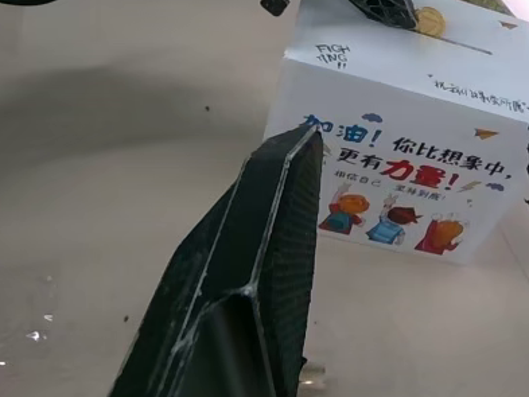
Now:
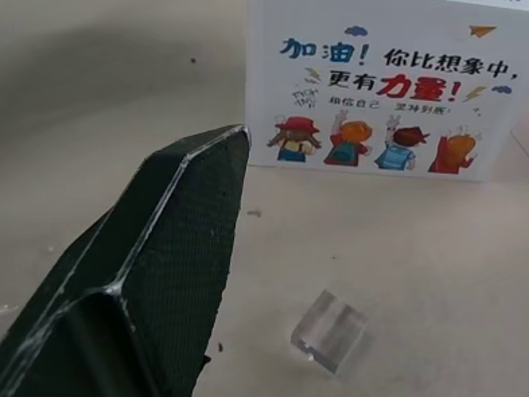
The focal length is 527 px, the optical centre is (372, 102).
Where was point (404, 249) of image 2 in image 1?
[384, 323]
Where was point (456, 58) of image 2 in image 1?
[459, 154]
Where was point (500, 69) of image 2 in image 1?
[496, 168]
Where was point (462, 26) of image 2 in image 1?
[468, 127]
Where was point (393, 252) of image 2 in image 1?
[374, 324]
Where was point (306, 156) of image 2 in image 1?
hidden
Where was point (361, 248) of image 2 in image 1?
[344, 316]
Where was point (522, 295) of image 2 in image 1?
[489, 382]
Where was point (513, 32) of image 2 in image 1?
[513, 140]
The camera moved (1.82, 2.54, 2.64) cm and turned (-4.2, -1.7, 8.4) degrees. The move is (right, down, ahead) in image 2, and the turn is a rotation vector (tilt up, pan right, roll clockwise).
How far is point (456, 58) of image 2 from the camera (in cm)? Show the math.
In image 1: (459, 154)
Lens distortion: small
Without the rotation = (459, 154) rotated by (4.2, 1.7, -8.4) degrees = (479, 101)
Disparity in y = 101 - 58 = 43 px
Pixels from centre = 101 - 102 = -1 px
Depth = (focal length × move down - pixels from centre × move ahead) / disparity = (527 × 2.54 - (-1) × 2.64) / 43 = (1338.58 - (-2.64)) / 43 = 1341.22 / 43 = 31.2 cm
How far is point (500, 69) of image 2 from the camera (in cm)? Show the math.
In image 1: (496, 168)
Lens distortion: small
Without the rotation = (496, 168) rotated by (4.2, 1.7, -8.4) degrees = (517, 110)
Disparity in y = 110 - 69 = 41 px
Pixels from centre = 110 - 102 = 8 px
Depth = (focal length × move down - pixels from centre × move ahead) / disparity = (527 × 2.54 - 8 × 2.64) / 41 = (1338.58 - 21.12) / 41 = 1317.46 / 41 = 32.1 cm
